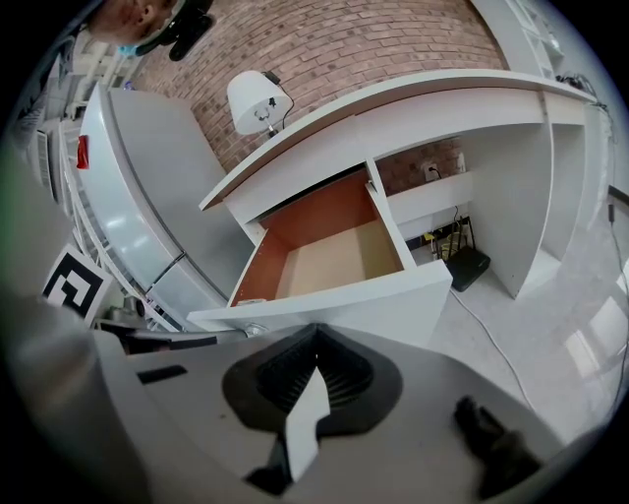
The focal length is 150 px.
Taking depth into account, what's the distance between the spot at pixel <421, 310> and the spot at pixel <445, 166>? A rough figure will do.
Answer:
around 1.01 m
If you stretched a string from the spot at pixel <281, 144> straight to the spot at pixel <399, 177>, how long would it be? A rough figure will do.
Answer:
around 0.77 m
Say the depth of the spot at pixel <407, 308>. A rough figure will do.
Answer:
around 0.09 m
please estimate depth for the spot at pixel <399, 177>
A rough figure will do.
Answer:
around 0.71 m
Looking at this photo, what's the depth of the spot at pixel <230, 347>? A rough figure will do.
Answer:
around 0.06 m
What's the length of the vector from the spot at pixel <407, 308> to the spot at pixel <230, 347>? A rough figure will do.
Answer:
around 0.11 m
